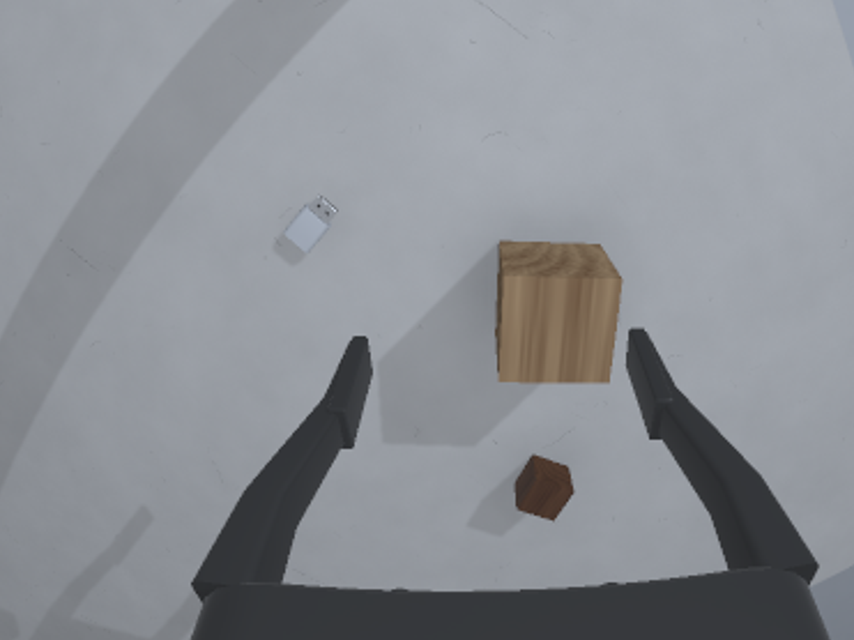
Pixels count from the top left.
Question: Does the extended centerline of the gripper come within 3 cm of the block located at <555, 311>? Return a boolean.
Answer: false

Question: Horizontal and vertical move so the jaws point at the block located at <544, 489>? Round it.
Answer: 3 cm right / 18 cm down

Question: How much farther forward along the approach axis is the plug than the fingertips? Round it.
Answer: 14 cm

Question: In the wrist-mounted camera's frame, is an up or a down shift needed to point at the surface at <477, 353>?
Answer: down

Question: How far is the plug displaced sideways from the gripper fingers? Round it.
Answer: 10 cm left

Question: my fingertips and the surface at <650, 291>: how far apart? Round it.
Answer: 19 cm

